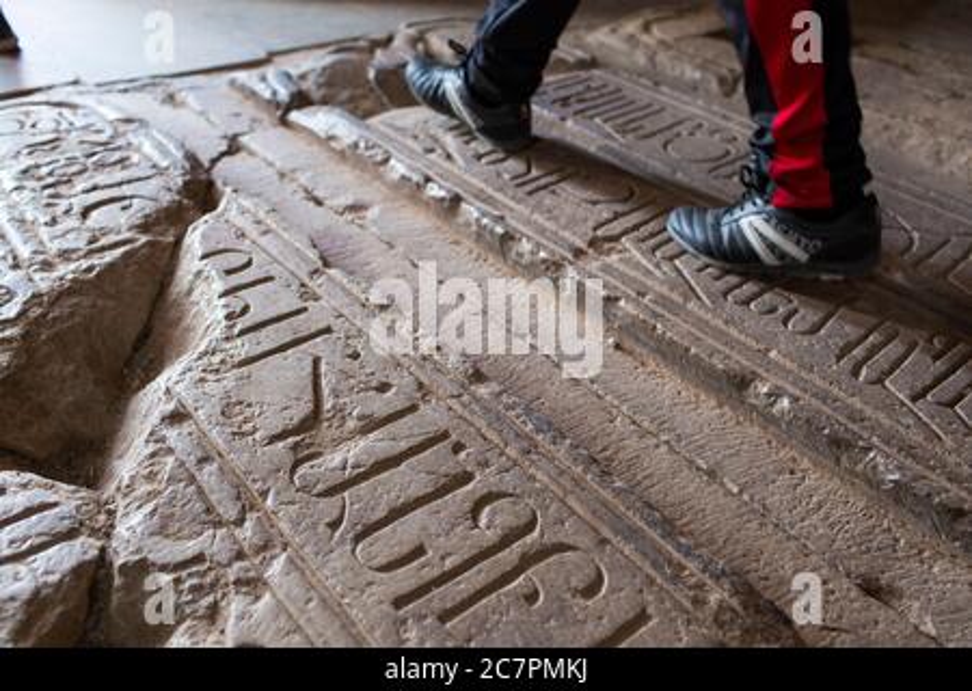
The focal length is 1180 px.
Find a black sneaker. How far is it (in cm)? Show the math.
Location: (780, 238)
Edges: (668, 232), (880, 245)
Size in pixels = √((880 − 668)² + (245 − 232)²) = 212 px
Actual size ≈ 27.0 cm
Distance = focal length × actual size / size in pixels = 1180 × 27.0 / 212 = 150.3 cm
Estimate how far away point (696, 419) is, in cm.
137.3
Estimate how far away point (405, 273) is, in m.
1.576
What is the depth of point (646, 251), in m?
1.581
